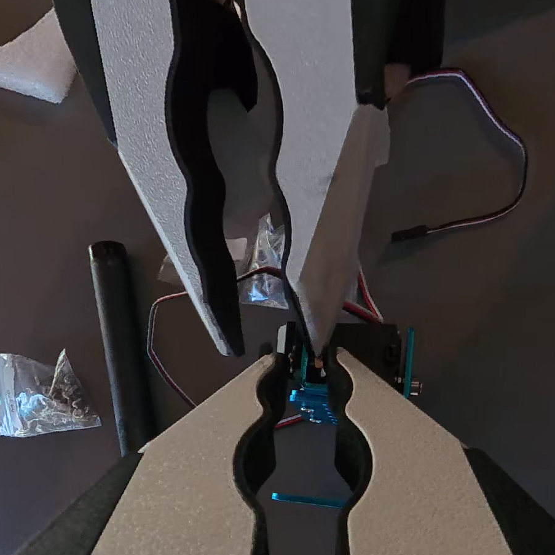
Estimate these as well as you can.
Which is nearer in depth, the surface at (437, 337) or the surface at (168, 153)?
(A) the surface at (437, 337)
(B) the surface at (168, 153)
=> (B) the surface at (168, 153)
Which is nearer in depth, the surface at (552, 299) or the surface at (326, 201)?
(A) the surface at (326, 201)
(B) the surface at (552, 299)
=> (A) the surface at (326, 201)
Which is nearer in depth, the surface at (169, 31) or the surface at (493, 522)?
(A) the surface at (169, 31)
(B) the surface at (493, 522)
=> (B) the surface at (493, 522)
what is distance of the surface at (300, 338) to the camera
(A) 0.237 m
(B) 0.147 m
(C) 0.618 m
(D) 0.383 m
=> (B) 0.147 m
